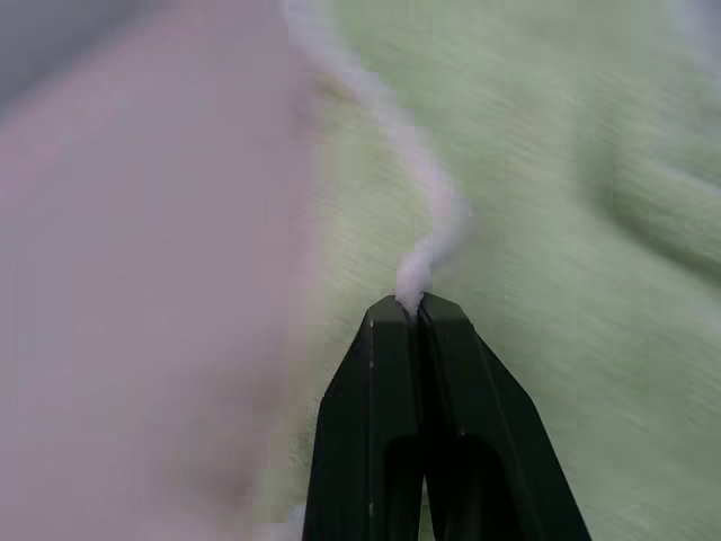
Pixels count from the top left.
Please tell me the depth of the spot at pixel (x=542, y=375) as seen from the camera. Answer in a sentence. The spot at pixel (x=542, y=375) is at a depth of 3.7 inches.
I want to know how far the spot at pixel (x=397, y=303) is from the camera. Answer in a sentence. Looking through the camera, the spot at pixel (x=397, y=303) is about 3.5 inches away.
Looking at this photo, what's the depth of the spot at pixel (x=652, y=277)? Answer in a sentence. The distance between the lens and the spot at pixel (x=652, y=277) is 4.0 inches.
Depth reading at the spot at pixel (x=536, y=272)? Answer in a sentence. The spot at pixel (x=536, y=272) sits 4.1 inches from the camera.
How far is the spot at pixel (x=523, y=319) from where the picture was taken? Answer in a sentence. The distance from the camera to the spot at pixel (x=523, y=319) comes out to 4.0 inches.
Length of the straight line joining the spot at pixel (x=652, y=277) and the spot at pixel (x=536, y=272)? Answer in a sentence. The 3D distance between the spot at pixel (x=652, y=277) and the spot at pixel (x=536, y=272) comes to 1.0 inches.
